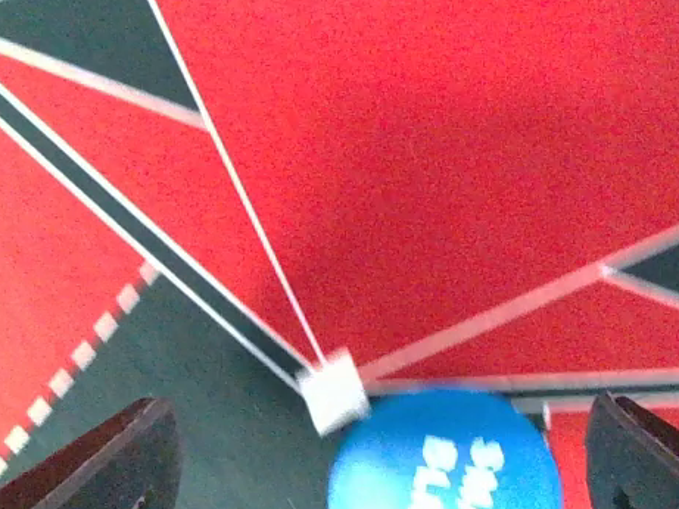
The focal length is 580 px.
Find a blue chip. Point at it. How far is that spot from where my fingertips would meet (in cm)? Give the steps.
Where the fingertips would meet: at (382, 432), depth ≈ 9.5 cm
Blue chip: at (445, 489), depth ≈ 11.2 cm
Ahead = object depth - fingertip depth = 11.2 - 9.5 = 1.7 cm
Right of the fingertips ≈ 1.3 cm
Down from the fingertips ≈ 1.7 cm
Straight-line distance = √(ahead² + right² + down²) = √(1.7² + 1.3² + 1.7²) = 2.7 cm
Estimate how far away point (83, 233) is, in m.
0.116
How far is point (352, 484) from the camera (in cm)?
11.3
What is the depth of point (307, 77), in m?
0.115
